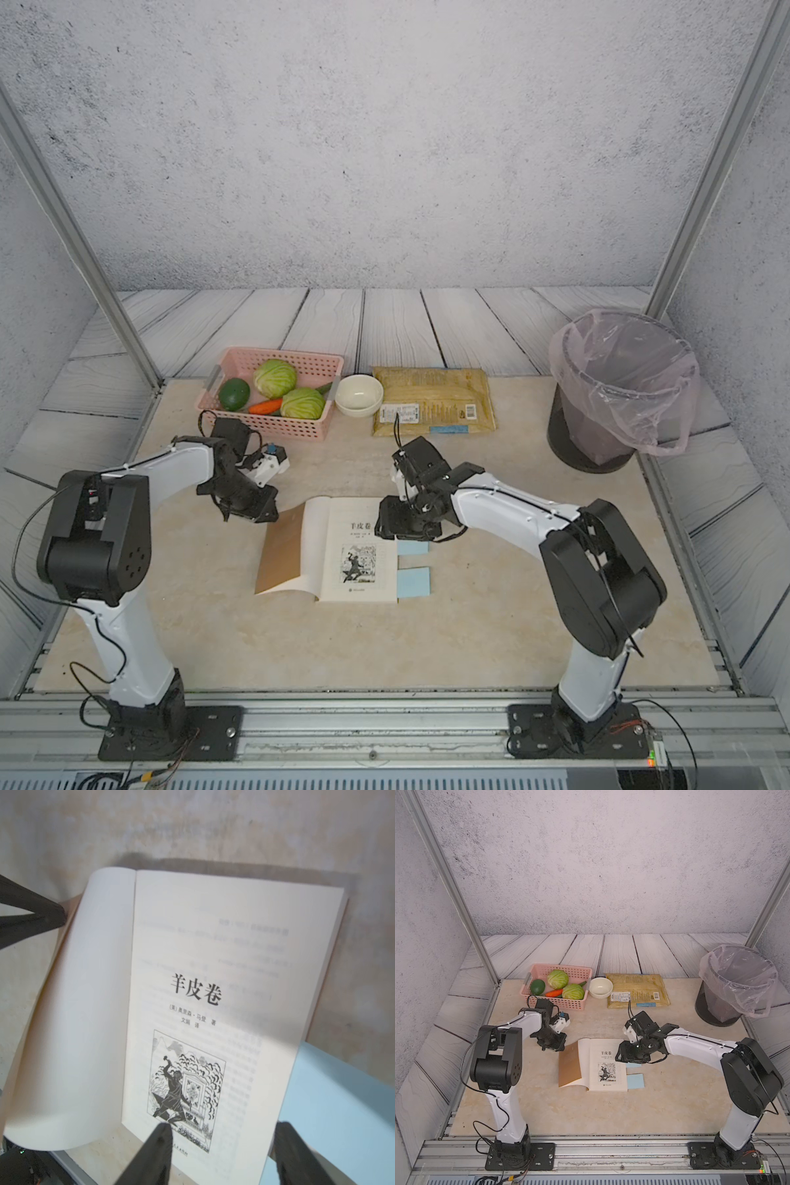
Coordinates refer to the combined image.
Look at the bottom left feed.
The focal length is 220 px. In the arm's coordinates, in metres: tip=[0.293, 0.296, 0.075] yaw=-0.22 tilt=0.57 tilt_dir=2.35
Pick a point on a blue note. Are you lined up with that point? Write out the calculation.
Blue note: pixel (354, 1114)
Spot straight below the gripper: (269, 1072)
Offset right in the image ≈ 0.047 m
Offset up in the image ≈ -0.013 m
Image right, in the arm's axes = (cos(yaw), sin(yaw)) = (cos(-0.22), sin(-0.22)) = (0.976, -0.218)
Image up, in the arm's axes = (-sin(yaw), cos(yaw)) = (0.218, 0.976)
Move = offset right · image right + offset up · image up = 0.047 · (0.976, -0.218) + (-0.013) · (0.218, 0.976) = (0.043, -0.023) m
Goal = tip + move = (0.293, 0.296) + (0.043, -0.023) = (0.336, 0.273) m
Distance to move = √(0.043² + (-0.023)²) = 0.049 m
Lined up (within 0.02 m)? 0.049 ≥ 0.02, so no
